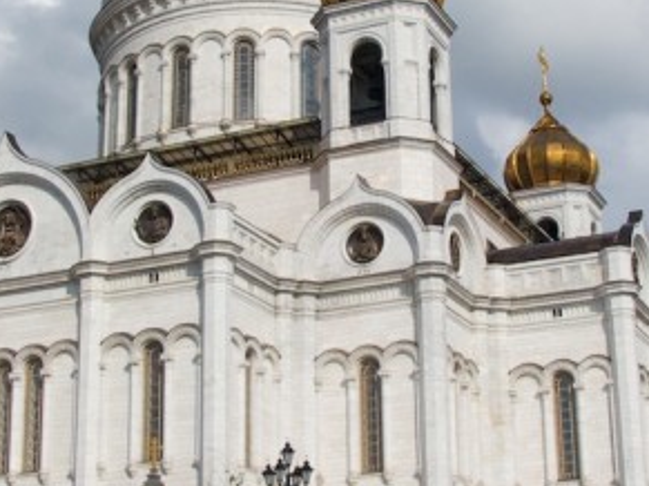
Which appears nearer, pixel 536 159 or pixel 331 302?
pixel 331 302

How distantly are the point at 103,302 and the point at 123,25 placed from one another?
12.1m

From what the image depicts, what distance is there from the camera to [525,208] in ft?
144

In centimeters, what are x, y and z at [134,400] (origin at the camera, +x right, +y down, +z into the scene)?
(-380, 315, 3126)

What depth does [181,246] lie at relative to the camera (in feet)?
103

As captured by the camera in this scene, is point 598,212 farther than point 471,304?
Yes

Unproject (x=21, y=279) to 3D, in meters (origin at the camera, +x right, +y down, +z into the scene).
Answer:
(-6.47, 0.78, 33.21)

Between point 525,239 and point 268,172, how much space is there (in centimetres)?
770

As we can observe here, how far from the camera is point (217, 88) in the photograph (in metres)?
39.6

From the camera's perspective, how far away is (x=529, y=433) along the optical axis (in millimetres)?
33051

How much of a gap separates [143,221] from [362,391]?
227 inches

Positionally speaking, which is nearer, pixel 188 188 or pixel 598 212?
pixel 188 188

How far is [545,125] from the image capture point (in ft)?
148

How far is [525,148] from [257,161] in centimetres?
1112

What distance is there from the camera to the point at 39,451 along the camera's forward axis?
32.1 metres

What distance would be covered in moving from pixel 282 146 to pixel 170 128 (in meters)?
4.79

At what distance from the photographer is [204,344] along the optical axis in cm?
3030

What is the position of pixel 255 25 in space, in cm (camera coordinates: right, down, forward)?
(-179, -562, 3994)

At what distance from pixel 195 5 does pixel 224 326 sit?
12.8 m

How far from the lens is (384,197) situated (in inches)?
1278

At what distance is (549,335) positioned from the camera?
33.5 metres
